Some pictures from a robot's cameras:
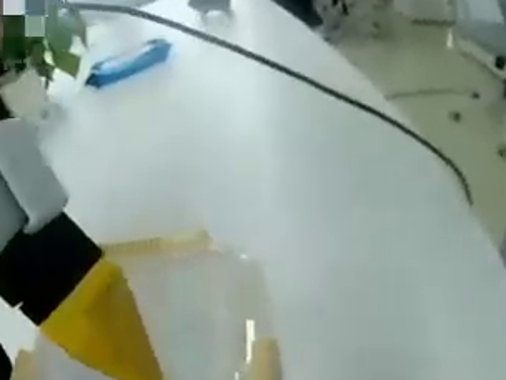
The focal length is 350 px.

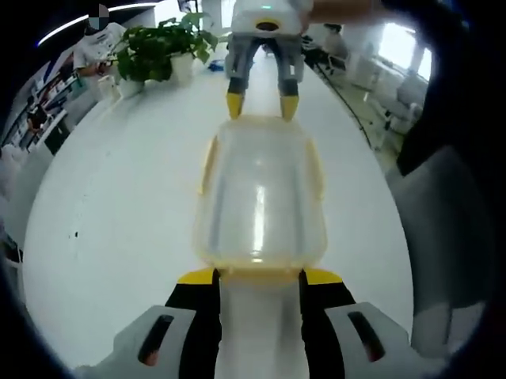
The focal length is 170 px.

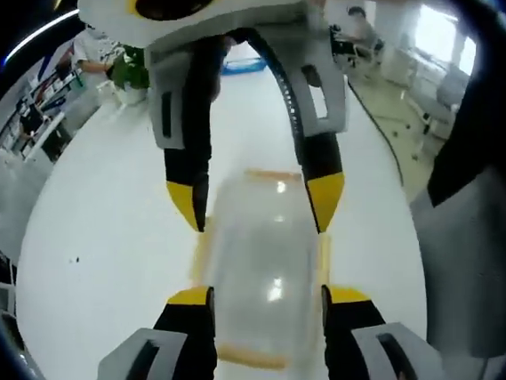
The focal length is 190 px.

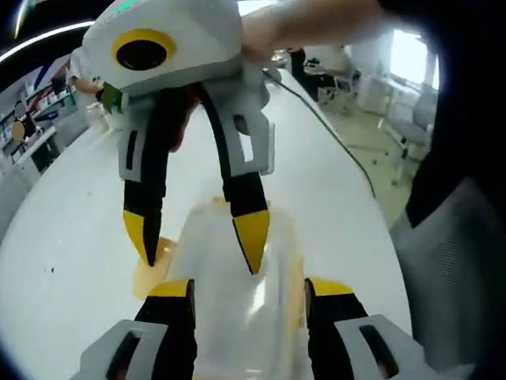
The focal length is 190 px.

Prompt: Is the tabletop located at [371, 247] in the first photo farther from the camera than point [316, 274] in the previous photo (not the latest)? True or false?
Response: True.

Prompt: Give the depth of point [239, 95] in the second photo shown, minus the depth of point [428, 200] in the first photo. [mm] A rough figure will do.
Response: -60 millimetres.

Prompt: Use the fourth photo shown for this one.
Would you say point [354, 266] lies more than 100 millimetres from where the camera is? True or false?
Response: True.

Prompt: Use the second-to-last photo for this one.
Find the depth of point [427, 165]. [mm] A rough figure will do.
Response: Roughly 1186 millimetres.

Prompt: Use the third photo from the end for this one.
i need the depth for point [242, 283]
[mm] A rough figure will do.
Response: Roughly 151 millimetres.

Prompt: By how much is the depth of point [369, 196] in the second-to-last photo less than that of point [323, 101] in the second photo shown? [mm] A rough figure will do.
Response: 140 millimetres.

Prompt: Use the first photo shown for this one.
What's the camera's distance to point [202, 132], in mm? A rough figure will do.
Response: Roughly 387 millimetres.

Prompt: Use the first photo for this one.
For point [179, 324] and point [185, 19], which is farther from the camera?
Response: Point [185, 19].

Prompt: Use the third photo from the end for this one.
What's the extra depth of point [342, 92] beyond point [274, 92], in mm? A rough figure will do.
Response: Roughly 1722 millimetres.

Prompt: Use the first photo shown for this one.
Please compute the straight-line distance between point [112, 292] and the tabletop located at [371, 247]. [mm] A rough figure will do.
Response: Roughly 184 millimetres.

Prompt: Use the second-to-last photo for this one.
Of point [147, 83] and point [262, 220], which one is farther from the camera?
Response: Point [147, 83].

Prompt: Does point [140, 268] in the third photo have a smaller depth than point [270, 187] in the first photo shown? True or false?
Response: True.

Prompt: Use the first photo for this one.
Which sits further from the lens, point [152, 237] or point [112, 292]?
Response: Point [152, 237].

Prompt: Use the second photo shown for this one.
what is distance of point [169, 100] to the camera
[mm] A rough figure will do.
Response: Roughly 402 millimetres.

